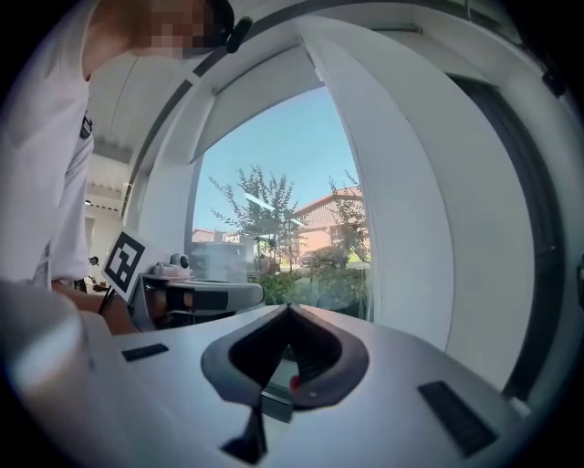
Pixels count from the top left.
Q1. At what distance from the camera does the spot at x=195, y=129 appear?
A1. It's about 63.4 centimetres away.

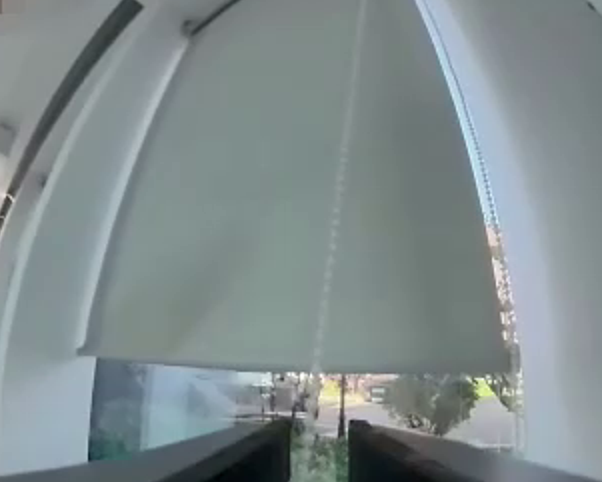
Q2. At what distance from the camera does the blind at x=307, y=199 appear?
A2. It's about 36.2 centimetres away.

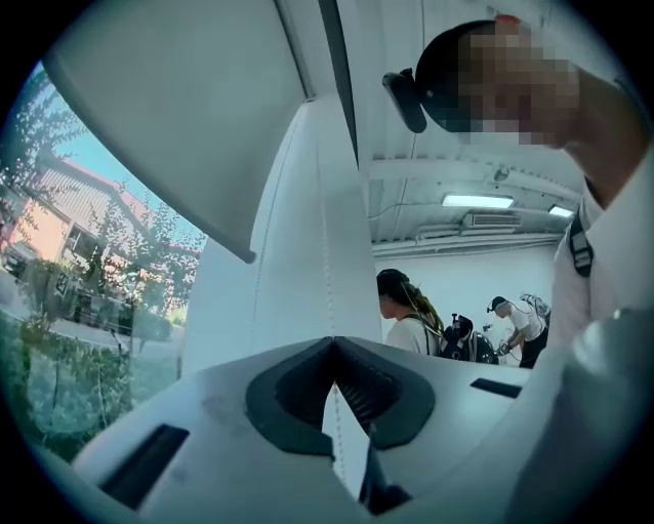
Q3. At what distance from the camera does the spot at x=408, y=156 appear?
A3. It's about 127.5 centimetres away.

